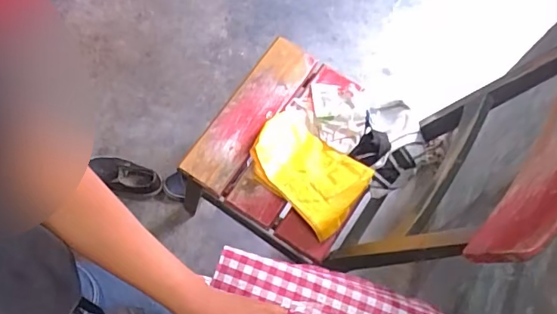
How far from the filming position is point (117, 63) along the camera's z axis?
1.580m

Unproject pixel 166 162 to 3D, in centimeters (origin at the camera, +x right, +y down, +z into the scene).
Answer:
(-35.7, 1.7, 147.3)

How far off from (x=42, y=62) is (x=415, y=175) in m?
1.289

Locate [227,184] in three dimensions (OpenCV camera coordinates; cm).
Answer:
(-11.4, 6.0, 101.9)

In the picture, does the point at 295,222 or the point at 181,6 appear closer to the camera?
the point at 295,222

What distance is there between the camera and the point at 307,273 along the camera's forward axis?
70.0 cm

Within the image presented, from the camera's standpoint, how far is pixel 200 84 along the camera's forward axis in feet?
5.118

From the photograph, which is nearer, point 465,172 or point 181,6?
point 465,172

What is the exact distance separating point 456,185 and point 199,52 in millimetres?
907

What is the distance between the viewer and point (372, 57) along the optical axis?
1.675 m

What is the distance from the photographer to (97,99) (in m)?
1.574

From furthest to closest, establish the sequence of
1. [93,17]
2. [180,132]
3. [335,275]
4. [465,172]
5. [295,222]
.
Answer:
[93,17] → [180,132] → [465,172] → [295,222] → [335,275]

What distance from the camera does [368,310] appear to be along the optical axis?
2.251 ft

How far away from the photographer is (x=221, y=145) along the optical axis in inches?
41.20

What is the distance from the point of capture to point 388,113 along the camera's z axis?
3.561 feet

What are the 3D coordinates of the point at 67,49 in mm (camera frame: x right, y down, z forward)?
(-722, -366, 1583)

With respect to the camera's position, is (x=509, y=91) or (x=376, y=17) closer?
(x=509, y=91)

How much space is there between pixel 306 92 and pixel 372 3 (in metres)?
0.787

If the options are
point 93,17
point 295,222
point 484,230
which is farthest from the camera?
point 93,17

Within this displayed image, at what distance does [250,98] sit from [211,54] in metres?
0.591

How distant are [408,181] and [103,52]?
108.0cm

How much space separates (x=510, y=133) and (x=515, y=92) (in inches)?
12.75

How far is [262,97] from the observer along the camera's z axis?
1.101 m
